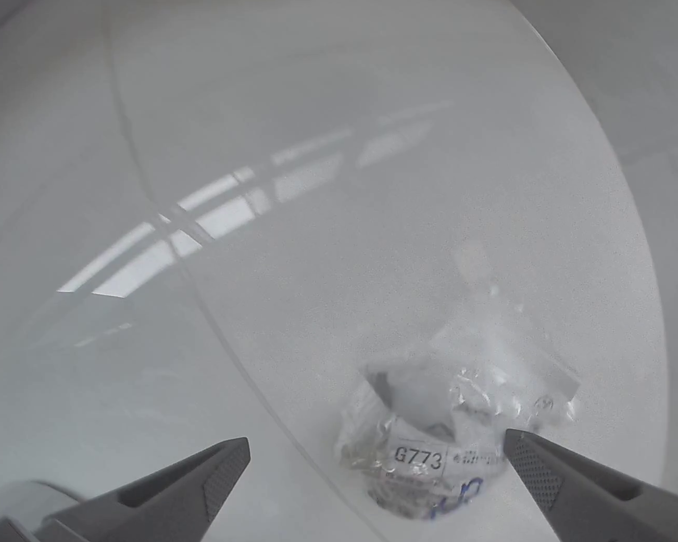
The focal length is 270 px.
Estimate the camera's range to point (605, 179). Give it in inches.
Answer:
8.6 in
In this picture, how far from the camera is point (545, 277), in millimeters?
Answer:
183 mm
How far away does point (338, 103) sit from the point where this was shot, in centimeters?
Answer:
16.9 cm
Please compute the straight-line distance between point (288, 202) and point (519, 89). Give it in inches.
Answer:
9.9 in
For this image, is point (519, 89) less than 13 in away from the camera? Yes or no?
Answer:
yes
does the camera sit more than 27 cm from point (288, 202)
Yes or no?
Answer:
no
